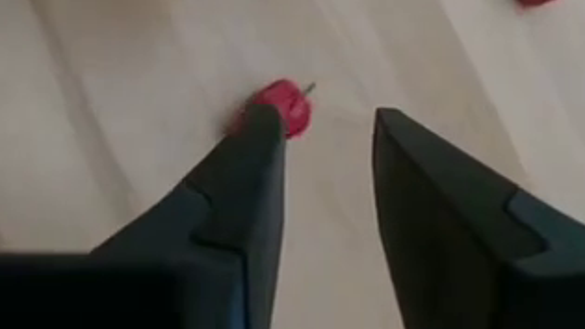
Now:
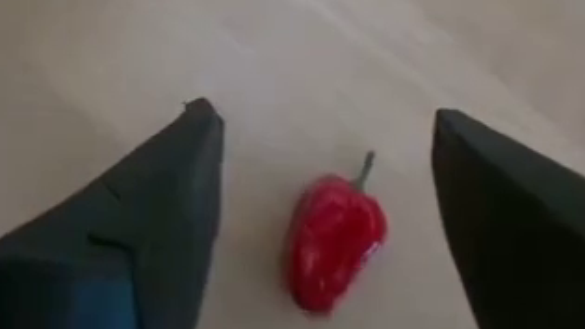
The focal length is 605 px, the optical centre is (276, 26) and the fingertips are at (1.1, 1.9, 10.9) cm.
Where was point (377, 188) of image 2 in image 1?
[313, 98]
